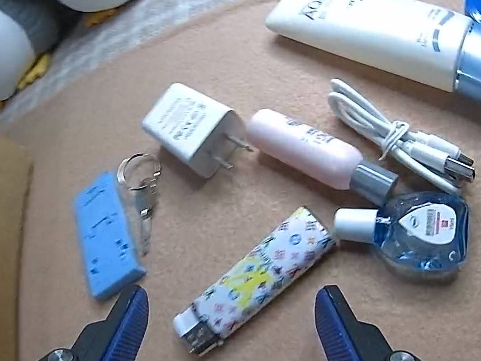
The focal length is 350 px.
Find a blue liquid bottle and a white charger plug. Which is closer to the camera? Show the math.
Blue liquid bottle: at (418, 241), depth ≈ 11.6 cm
White charger plug: at (190, 129), depth ≈ 17.2 cm
Depths: 11.6 < 17.2
Closer: blue liquid bottle
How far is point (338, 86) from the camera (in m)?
0.147
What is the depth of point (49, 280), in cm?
21.8
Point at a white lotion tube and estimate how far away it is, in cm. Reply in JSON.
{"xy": [390, 41], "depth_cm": 13.8}
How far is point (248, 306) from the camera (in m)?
0.143
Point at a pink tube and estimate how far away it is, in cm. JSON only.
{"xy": [310, 148], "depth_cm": 14.4}
